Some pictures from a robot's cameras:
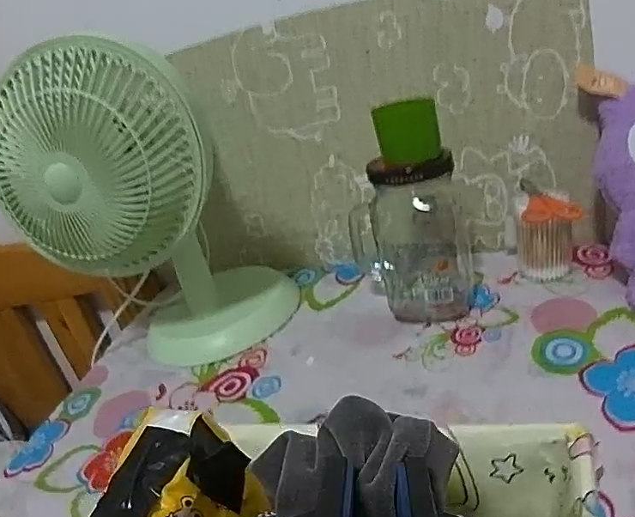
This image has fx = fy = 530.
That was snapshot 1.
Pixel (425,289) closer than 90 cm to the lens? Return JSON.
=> {"answer": true}
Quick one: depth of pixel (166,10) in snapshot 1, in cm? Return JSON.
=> {"answer_cm": 53.2}
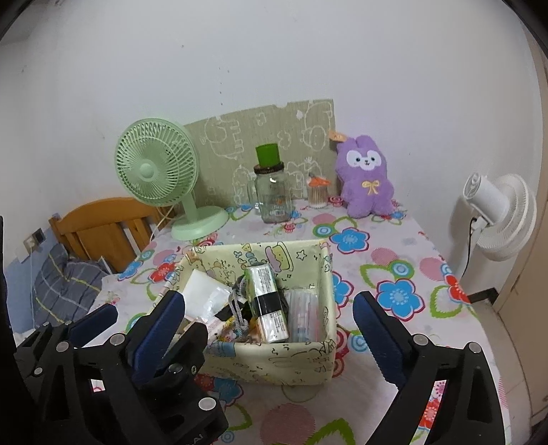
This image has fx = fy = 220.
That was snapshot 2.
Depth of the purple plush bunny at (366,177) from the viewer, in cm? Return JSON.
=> {"answer_cm": 47.6}
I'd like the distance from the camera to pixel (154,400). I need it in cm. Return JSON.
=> {"answer_cm": 5.6}
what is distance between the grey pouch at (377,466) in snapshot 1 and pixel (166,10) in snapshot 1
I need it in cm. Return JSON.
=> {"answer_cm": 56.2}
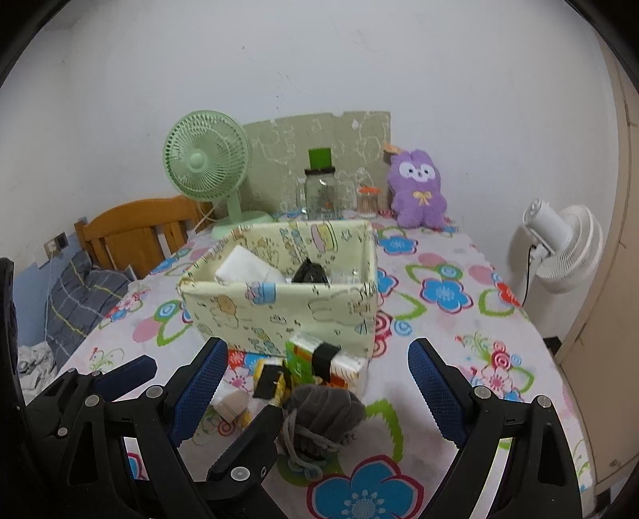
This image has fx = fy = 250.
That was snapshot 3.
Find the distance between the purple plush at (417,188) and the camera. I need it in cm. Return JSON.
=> {"answer_cm": 50.6}
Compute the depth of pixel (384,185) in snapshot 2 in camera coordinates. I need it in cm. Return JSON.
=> {"answer_cm": 47.2}
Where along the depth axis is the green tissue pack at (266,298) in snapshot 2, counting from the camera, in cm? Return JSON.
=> {"answer_cm": 18.2}
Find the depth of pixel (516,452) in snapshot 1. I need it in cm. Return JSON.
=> {"answer_cm": 18.6}
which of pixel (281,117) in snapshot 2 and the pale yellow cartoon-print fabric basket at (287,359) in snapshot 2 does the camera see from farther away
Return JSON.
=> {"answer": "pixel (281,117) in snapshot 2"}
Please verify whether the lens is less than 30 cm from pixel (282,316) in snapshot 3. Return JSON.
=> {"answer": true}
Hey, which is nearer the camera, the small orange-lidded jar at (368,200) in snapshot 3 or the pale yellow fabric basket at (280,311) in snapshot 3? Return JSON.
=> {"answer": "pale yellow fabric basket"}
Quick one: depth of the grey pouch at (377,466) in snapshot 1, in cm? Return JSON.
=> {"answer_cm": 11.6}
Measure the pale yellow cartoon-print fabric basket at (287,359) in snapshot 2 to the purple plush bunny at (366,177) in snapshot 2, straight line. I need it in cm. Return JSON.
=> {"answer_cm": 43.9}
